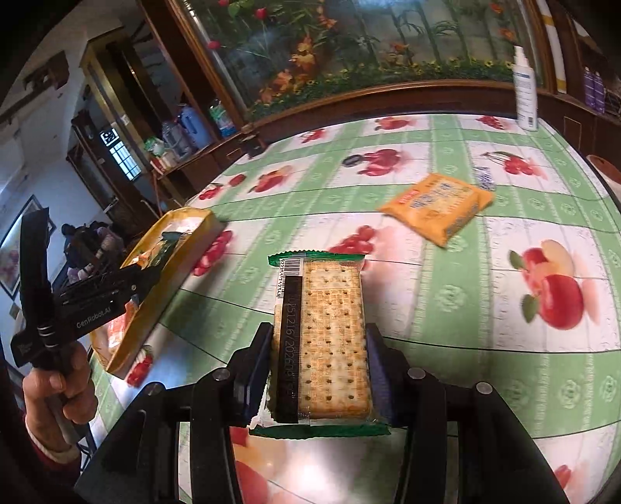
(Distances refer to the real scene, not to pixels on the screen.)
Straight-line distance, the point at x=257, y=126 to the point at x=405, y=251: 137.1cm.
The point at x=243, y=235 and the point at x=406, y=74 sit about 110.9cm from each other.
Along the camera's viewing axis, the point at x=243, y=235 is 31.5cm out.
